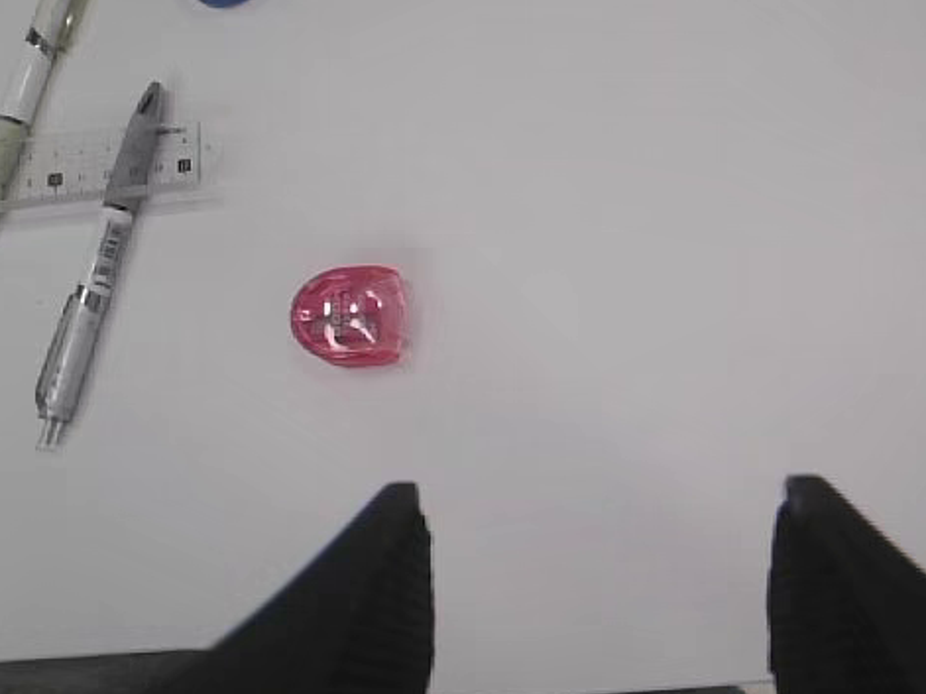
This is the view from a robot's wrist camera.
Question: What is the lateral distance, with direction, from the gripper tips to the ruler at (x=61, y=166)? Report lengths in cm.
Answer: left: 20.4 centimetres

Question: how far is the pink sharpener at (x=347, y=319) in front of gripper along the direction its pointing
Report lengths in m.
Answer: roughly 0.229 metres

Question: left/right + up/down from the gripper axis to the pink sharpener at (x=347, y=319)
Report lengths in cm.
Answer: left: 8.9 centimetres / down: 8.1 centimetres

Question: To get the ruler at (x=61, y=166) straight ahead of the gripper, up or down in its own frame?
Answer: down

